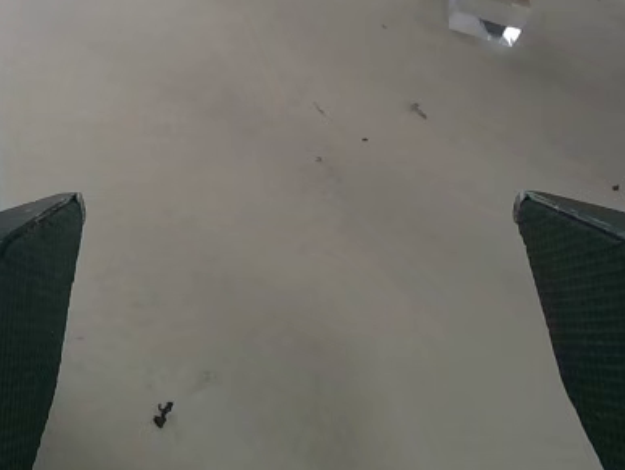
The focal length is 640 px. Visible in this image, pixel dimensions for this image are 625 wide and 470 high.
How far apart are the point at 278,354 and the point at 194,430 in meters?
0.025

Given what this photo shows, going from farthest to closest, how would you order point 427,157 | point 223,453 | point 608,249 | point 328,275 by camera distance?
point 427,157, point 328,275, point 223,453, point 608,249

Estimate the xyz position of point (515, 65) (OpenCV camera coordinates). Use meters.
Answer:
(0.078, -0.066, 0.253)

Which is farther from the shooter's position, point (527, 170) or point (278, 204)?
point (527, 170)

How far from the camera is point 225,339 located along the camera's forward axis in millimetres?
141

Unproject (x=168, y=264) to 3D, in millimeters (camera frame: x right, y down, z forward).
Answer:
(-34, 7, 148)

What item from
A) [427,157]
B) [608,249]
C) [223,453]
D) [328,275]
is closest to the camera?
[608,249]

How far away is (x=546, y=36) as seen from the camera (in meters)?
0.275

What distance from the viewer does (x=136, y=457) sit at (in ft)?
0.392

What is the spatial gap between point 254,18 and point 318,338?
134 millimetres

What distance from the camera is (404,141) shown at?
204mm

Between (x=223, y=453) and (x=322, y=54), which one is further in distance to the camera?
(x=322, y=54)

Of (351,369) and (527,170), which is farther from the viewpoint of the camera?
(527,170)

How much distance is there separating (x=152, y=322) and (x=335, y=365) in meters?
0.041

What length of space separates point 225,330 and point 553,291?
7.1 centimetres

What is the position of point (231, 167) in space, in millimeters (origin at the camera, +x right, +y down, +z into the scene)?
(-23, -19, 176)

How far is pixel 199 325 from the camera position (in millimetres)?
141

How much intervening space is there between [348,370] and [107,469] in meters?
0.053

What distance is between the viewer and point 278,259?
0.158 meters

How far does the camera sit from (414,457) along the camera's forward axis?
13.1 cm

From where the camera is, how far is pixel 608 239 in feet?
0.269

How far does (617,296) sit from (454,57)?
7.21 inches

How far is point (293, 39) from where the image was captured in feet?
0.746
